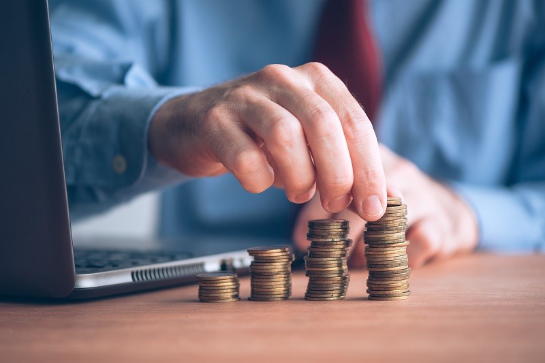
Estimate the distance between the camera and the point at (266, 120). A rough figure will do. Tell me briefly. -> Around 0.50 metres.
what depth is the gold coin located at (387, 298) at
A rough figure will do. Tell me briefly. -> Close to 0.49 metres.
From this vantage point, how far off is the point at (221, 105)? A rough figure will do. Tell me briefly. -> Roughly 0.53 metres from the viewpoint.
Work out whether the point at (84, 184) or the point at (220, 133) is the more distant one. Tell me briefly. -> It would be the point at (84, 184).
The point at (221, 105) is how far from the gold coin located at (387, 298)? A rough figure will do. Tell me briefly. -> Estimated: 0.14 metres.
